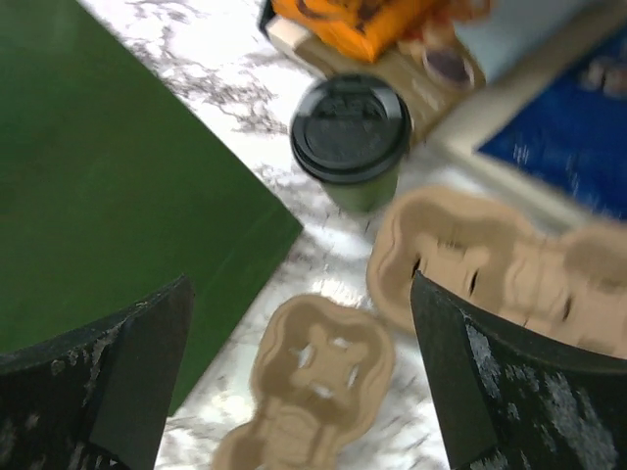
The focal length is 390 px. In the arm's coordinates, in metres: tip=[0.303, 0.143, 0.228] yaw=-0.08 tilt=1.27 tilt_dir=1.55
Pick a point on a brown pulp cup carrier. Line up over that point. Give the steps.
Brown pulp cup carrier: at (323, 367)
Where the gripper would land: (351, 349)
Error right in the image ≈ -0.025 m
Error up in the image ≈ -0.015 m
Image right, in the arm's axes = (cos(yaw), sin(yaw)) = (cos(-0.08), sin(-0.08)) = (0.997, -0.080)
Image up, in the arm's axes = (-sin(yaw), cos(yaw)) = (0.080, 0.997)
Move = error right · image right + error up · image up = -0.025 · (0.997, -0.080) + (-0.015) · (0.080, 0.997) = (-0.026, -0.013) m
Goal = tip + move = (0.303, 0.143) + (-0.026, -0.013) = (0.277, 0.130) m
Length of the move = √((-0.026)² + (-0.013)²) = 0.029 m
Lined up before moving (within 0.02 m)? 0.029 ≥ 0.02, so no
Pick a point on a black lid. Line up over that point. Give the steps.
Black lid: at (351, 122)
Where the gripper would land: (351, 349)
Error right in the image ≈ 0.018 m
Error up in the image ≈ 0.140 m
Image right, in the arm's axes = (cos(yaw), sin(yaw)) = (cos(-0.08), sin(-0.08)) = (0.997, -0.080)
Image up, in the arm's axes = (-sin(yaw), cos(yaw)) = (0.080, 0.997)
Move = error right · image right + error up · image up = 0.018 · (0.997, -0.080) + 0.140 · (0.080, 0.997) = (0.029, 0.138) m
Goal = tip + move = (0.303, 0.143) + (0.029, 0.138) = (0.332, 0.281) m
Length of the move = √(0.029² + 0.138²) = 0.141 m
Lined up before moving (within 0.02 m)? 0.141 ≥ 0.02, so no
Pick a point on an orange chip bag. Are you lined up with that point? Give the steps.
Orange chip bag: at (360, 28)
Where the gripper would land: (351, 349)
Error right in the image ≈ 0.028 m
Error up in the image ≈ 0.271 m
Image right, in the arm's axes = (cos(yaw), sin(yaw)) = (cos(-0.08), sin(-0.08)) = (0.997, -0.080)
Image up, in the arm's axes = (-sin(yaw), cos(yaw)) = (0.080, 0.997)
Move = error right · image right + error up · image up = 0.028 · (0.997, -0.080) + 0.271 · (0.080, 0.997) = (0.050, 0.268) m
Goal = tip + move = (0.303, 0.143) + (0.050, 0.268) = (0.353, 0.411) m
Length of the move = √(0.050² + 0.268²) = 0.273 m
Lined up (within 0.02 m)? 0.273 ≥ 0.02, so no
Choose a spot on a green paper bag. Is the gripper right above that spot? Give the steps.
Green paper bag: at (124, 198)
Where the gripper would land: (351, 349)
Error right in the image ≈ -0.112 m
Error up in the image ≈ 0.067 m
Image right, in the arm's axes = (cos(yaw), sin(yaw)) = (cos(-0.08), sin(-0.08)) = (0.997, -0.080)
Image up, in the arm's axes = (-sin(yaw), cos(yaw)) = (0.080, 0.997)
Move = error right · image right + error up · image up = -0.112 · (0.997, -0.080) + 0.067 · (0.080, 0.997) = (-0.106, 0.076) m
Goal = tip + move = (0.303, 0.143) + (-0.106, 0.076) = (0.197, 0.219) m
Length of the move = √((-0.106)² + 0.076²) = 0.130 m
Lined up (within 0.02 m)? 0.130 ≥ 0.02, so no
